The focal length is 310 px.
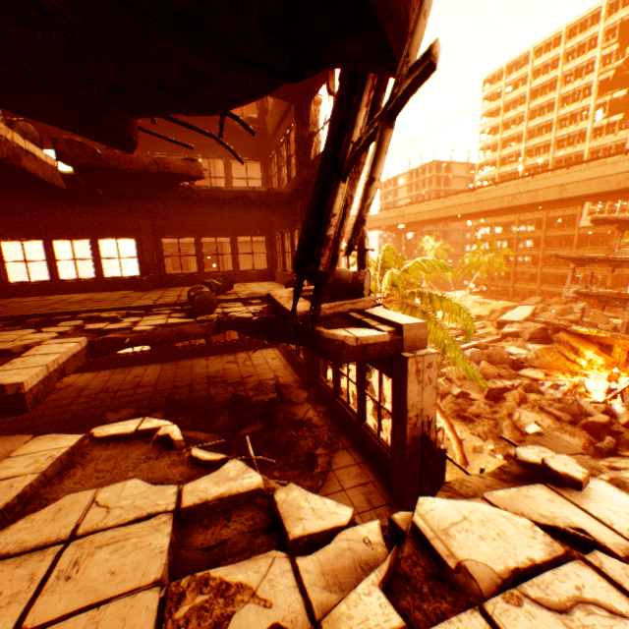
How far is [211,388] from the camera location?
10.1 m

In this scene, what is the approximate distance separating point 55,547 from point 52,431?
8230 millimetres

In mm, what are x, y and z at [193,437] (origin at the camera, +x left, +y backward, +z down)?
(2263, -5863, 2300)

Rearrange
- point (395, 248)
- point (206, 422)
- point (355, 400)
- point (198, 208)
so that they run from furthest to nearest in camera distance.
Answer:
1. point (395, 248)
2. point (355, 400)
3. point (198, 208)
4. point (206, 422)

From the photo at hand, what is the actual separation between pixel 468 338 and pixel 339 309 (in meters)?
12.3

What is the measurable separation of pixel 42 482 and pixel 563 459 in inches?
159

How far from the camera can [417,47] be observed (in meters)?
0.89

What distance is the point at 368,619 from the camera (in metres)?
1.11

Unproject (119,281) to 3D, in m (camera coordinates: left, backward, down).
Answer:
(7.42, -11.97, -1.25)

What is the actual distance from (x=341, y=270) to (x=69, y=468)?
14.3 feet

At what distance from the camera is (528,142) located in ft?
176

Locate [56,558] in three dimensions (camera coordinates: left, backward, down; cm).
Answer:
(133, -162, 126)

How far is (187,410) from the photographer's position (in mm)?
7148

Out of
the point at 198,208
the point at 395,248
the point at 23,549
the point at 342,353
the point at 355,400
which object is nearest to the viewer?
the point at 23,549

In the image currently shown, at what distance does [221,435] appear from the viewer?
20.5ft

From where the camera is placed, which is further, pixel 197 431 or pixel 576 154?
pixel 576 154

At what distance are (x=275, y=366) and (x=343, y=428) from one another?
4981mm

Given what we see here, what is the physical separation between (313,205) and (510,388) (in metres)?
23.8

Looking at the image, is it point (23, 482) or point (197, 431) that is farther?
point (197, 431)

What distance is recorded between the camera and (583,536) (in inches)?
61.8

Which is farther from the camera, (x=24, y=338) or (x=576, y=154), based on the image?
(x=576, y=154)

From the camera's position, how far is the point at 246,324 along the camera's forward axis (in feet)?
20.7

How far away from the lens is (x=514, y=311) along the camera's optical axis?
3772 cm
